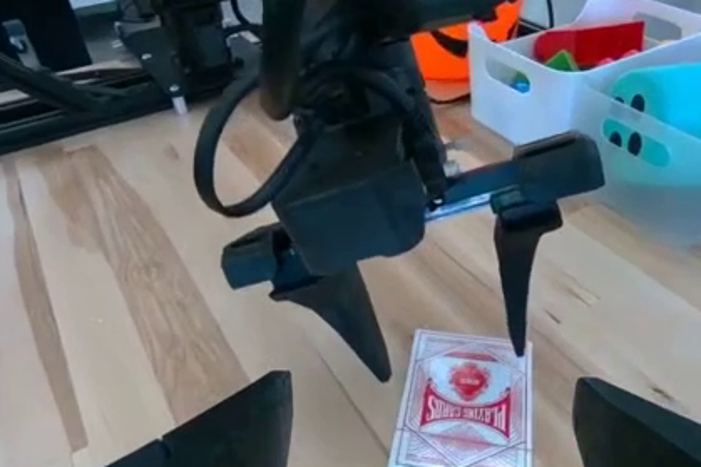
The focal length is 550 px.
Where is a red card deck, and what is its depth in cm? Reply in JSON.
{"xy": [462, 432], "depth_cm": 26.8}
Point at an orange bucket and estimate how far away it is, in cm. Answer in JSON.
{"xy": [440, 47], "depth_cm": 55.7}
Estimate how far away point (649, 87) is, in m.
0.374
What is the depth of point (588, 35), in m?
0.501
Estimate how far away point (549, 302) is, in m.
0.354
